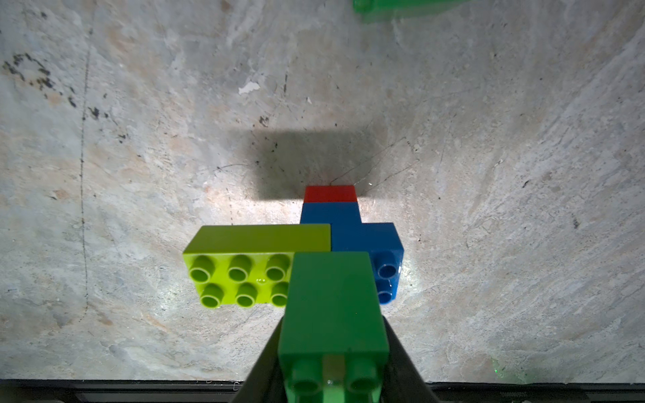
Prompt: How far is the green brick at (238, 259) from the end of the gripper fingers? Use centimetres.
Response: 4.7 cm.

